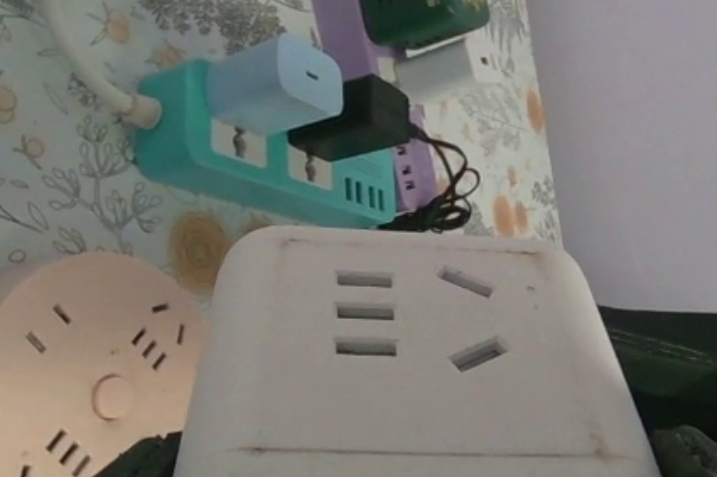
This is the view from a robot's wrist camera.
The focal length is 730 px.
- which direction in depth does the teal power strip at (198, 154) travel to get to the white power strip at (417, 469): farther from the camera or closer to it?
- closer
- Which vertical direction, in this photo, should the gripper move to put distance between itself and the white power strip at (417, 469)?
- down
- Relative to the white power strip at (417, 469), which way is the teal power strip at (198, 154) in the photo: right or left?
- left
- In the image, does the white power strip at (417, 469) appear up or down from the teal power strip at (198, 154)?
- down
